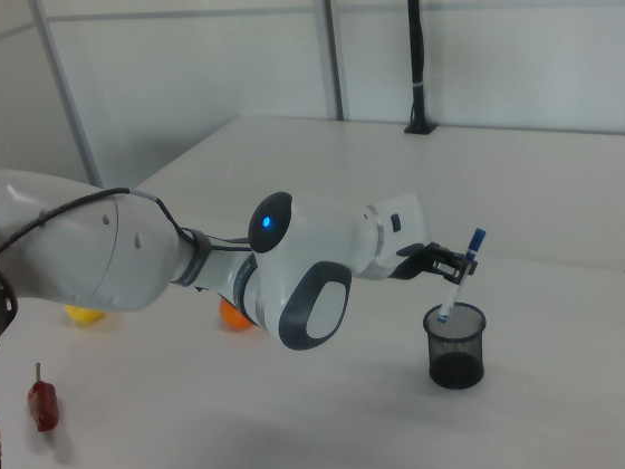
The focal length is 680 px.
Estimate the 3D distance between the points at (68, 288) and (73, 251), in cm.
3.6
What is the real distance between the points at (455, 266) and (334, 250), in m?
0.206
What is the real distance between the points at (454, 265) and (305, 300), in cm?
23.7
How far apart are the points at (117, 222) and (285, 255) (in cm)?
18.7
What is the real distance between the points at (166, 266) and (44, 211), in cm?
11.6
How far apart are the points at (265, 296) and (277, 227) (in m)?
0.087
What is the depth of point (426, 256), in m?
0.848
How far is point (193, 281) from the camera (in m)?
0.781
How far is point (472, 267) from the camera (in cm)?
94.3
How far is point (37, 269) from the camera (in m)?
0.555
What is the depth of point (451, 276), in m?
0.875
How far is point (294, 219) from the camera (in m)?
0.705
